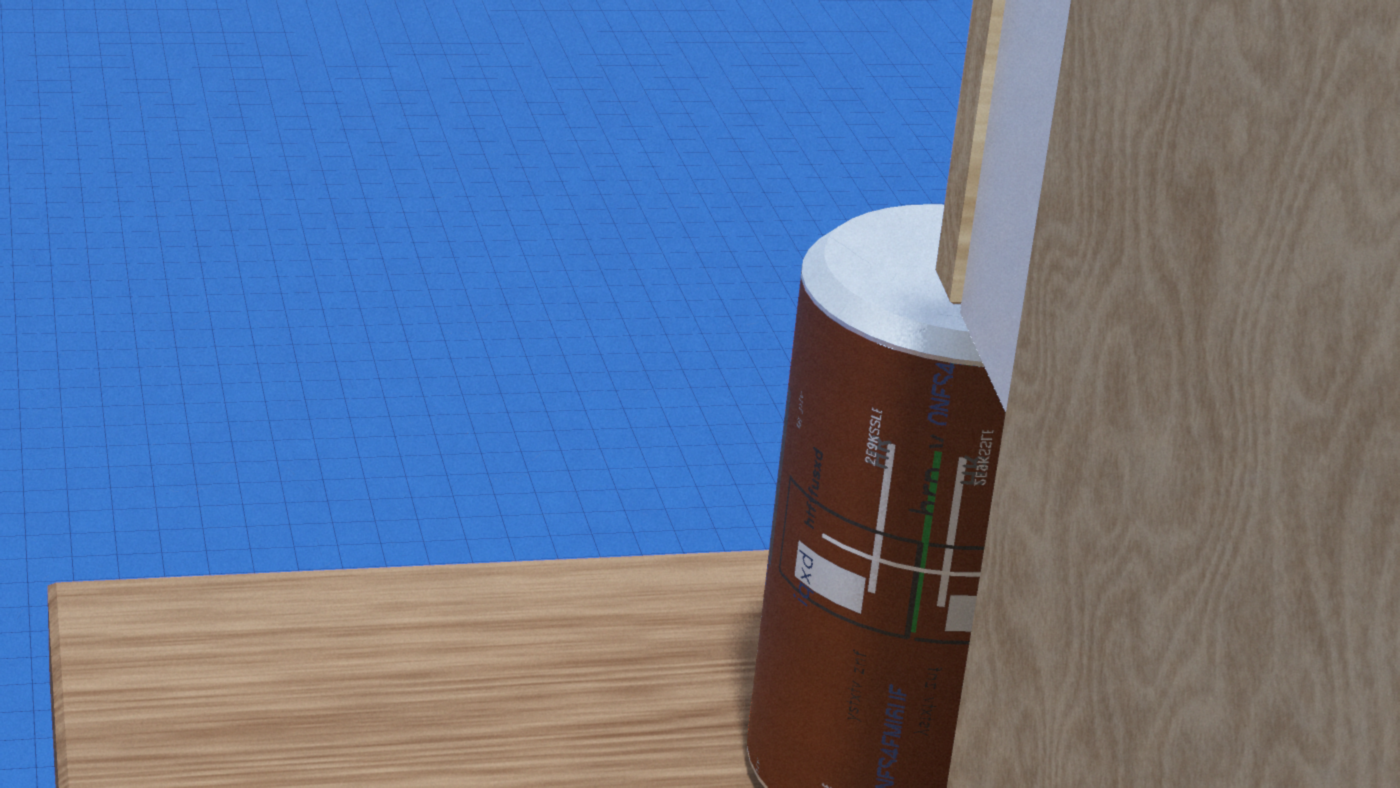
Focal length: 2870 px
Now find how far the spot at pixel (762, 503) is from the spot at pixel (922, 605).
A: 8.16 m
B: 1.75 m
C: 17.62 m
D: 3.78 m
B
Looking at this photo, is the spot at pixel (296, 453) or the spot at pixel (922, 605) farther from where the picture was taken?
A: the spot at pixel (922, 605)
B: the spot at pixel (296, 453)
B
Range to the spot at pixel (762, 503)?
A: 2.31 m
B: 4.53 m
A
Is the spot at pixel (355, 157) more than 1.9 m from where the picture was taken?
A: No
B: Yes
B
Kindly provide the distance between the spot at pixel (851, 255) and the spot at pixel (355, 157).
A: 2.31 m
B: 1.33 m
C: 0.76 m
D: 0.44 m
A
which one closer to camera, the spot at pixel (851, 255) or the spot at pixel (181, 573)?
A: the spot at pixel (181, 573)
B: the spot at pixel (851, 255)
B
